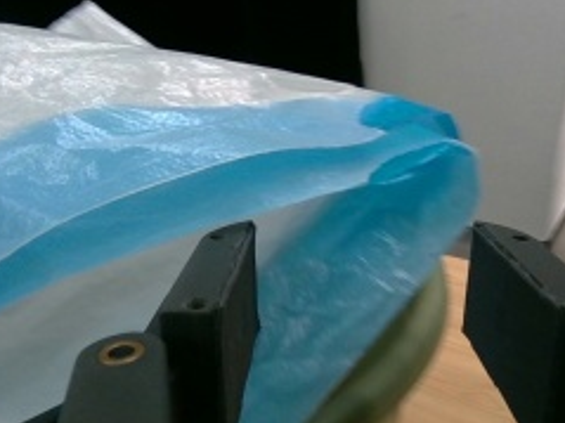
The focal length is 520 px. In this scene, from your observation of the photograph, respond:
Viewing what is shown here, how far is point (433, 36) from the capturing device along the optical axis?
5.705 ft

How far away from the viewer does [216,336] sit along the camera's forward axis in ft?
0.234

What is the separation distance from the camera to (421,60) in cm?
178.8

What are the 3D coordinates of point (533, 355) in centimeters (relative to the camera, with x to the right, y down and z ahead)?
(3.9, 2.2, 7.5)

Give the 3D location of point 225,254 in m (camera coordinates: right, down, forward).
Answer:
(-0.010, 0.007, 0.090)

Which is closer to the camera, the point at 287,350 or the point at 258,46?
the point at 287,350

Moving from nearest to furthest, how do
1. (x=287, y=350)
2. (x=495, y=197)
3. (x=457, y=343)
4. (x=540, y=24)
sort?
(x=287, y=350) < (x=457, y=343) < (x=540, y=24) < (x=495, y=197)

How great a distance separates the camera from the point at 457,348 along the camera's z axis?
43.3 centimetres

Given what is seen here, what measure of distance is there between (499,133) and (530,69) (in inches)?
8.97

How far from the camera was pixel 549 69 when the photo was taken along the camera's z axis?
1.596 meters

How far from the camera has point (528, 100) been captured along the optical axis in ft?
5.440

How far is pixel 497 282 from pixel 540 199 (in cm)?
188.3

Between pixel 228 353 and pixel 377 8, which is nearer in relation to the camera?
pixel 228 353

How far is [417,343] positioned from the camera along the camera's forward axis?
14.3 centimetres

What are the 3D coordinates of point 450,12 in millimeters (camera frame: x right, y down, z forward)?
(556, -655, 1686)

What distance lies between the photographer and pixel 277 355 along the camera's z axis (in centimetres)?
11.5

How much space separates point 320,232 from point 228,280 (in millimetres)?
65

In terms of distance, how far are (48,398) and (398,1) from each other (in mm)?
1861

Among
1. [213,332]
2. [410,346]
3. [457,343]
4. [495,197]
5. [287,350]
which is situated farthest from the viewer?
[495,197]

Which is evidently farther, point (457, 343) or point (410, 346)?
point (457, 343)

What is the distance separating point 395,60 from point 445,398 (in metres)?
1.631

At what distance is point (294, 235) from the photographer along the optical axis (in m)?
0.138

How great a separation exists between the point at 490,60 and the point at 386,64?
36.3 cm
